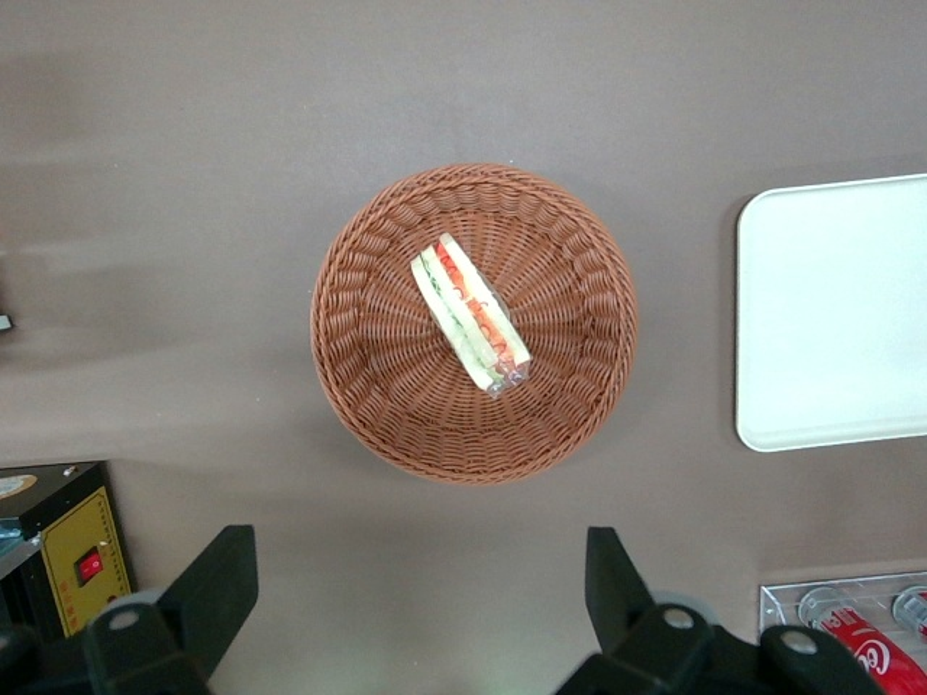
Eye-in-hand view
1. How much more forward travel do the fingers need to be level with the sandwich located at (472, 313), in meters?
0.303 m
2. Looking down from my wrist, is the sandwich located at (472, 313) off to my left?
no
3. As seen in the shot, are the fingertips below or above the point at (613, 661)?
above
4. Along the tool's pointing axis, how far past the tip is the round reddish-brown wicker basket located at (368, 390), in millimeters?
381 mm
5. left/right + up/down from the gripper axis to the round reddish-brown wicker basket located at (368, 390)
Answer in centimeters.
left 8.2 cm, down 4.5 cm
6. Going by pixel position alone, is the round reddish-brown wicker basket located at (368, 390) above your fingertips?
yes
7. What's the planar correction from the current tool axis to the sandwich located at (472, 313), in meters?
right 0.018 m, up 0.036 m
